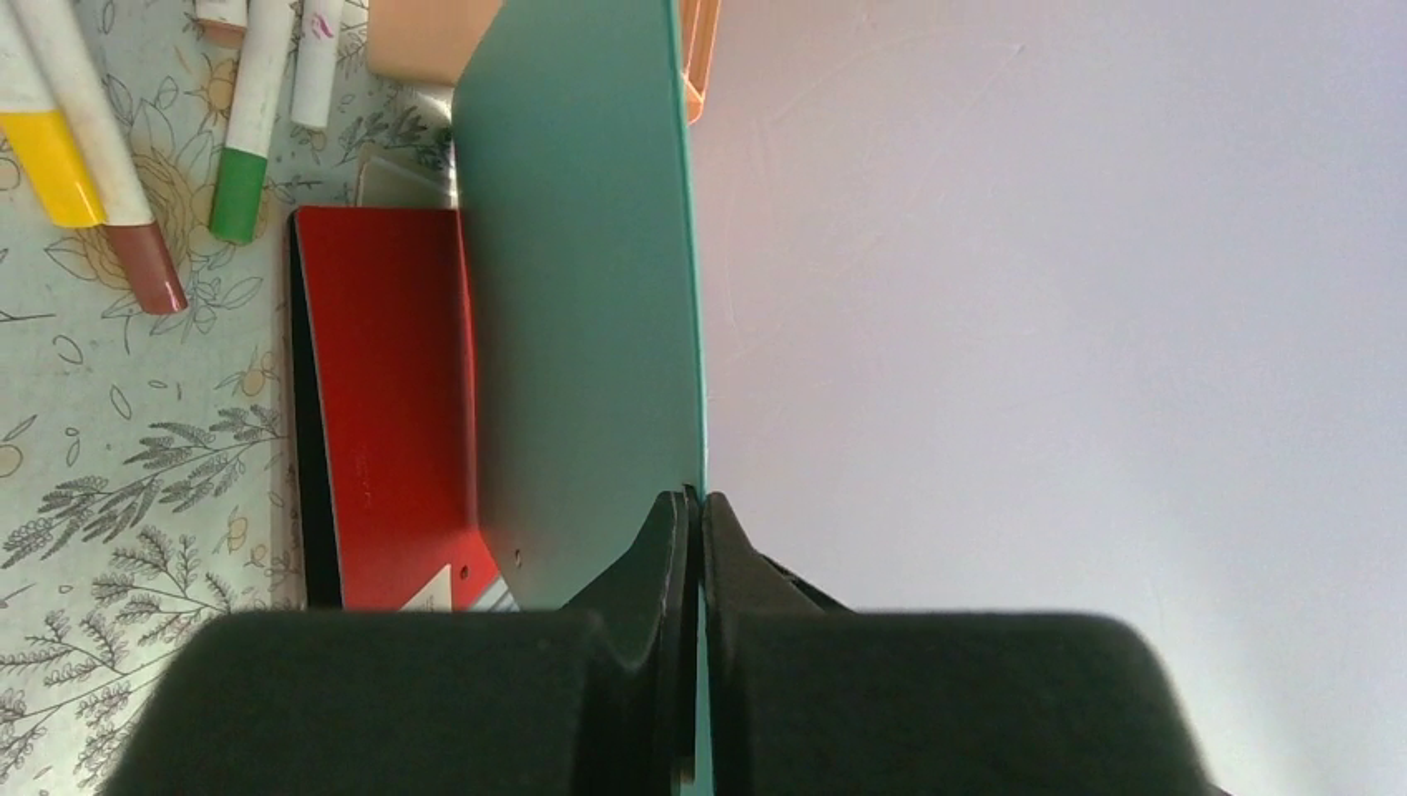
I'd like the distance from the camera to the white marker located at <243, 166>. 24.0 cm
